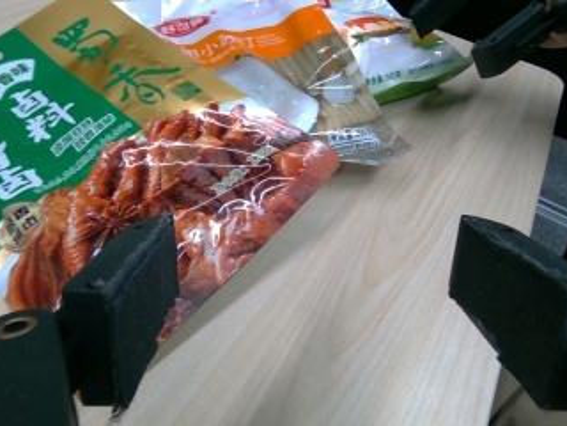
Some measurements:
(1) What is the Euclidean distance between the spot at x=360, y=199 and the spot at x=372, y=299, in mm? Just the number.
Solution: 68
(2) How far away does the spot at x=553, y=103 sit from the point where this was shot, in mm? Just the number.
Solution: 350
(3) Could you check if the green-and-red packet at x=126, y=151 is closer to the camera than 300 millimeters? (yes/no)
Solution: Yes
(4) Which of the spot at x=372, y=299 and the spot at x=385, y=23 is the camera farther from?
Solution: spot at x=385, y=23
